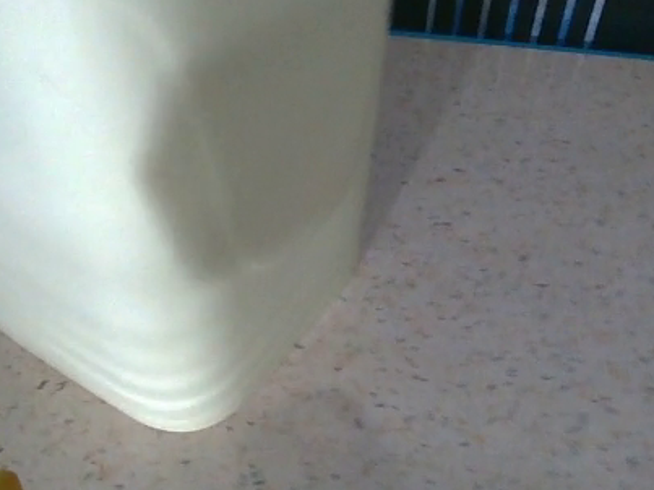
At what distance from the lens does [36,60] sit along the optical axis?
0.123 meters

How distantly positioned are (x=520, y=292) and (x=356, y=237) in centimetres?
7.2

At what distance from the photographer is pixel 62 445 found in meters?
0.203

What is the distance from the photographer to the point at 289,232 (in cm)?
19.3

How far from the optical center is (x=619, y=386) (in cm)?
22.4

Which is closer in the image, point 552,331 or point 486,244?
point 552,331

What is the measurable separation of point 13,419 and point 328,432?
4.20 inches

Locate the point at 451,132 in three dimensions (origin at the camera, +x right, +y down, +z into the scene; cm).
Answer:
(6.8, -6.1, 34.6)

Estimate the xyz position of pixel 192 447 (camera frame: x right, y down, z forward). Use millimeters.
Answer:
(-44, 66, 204)

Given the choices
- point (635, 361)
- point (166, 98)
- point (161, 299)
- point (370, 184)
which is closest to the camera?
point (166, 98)

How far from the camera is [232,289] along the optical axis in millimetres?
179

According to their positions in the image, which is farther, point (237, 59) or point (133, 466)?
point (133, 466)

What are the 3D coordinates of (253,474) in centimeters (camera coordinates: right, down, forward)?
(-2.3, 7.3, 19.7)

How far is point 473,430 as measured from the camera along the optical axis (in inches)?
8.27

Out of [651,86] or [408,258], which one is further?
[651,86]

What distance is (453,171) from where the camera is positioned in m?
0.320

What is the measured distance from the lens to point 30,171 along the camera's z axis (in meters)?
0.148

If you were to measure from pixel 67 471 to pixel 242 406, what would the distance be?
5.9 centimetres

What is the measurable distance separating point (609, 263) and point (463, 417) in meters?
0.108

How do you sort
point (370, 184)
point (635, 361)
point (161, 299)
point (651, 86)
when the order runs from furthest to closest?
point (651, 86), point (370, 184), point (635, 361), point (161, 299)

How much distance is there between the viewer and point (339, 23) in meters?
0.168

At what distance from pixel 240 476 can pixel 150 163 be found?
0.109 meters

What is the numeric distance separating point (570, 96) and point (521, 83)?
0.030 metres
